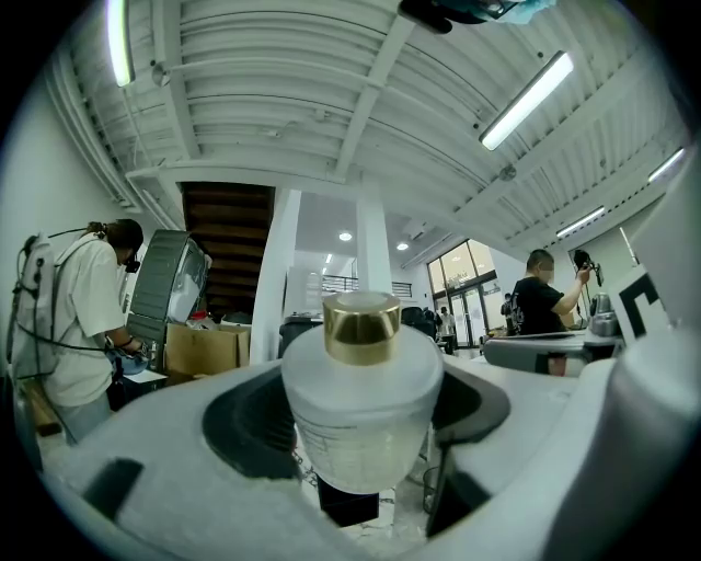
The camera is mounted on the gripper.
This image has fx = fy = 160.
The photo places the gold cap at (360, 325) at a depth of 0.2 ft.
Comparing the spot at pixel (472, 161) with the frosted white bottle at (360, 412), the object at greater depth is the spot at pixel (472, 161).
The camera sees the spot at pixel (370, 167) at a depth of 5.4 ft.
